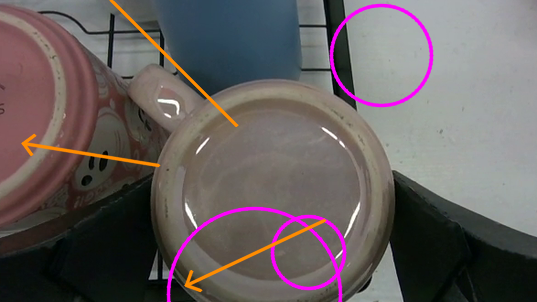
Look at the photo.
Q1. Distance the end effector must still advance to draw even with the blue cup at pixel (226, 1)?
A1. 4.9 centimetres

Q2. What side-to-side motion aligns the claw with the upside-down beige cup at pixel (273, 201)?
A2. right by 0.2 centimetres

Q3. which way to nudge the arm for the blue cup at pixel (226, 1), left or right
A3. left

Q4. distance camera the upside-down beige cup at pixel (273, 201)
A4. 11.2 centimetres

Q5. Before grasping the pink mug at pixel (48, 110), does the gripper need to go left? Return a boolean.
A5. true

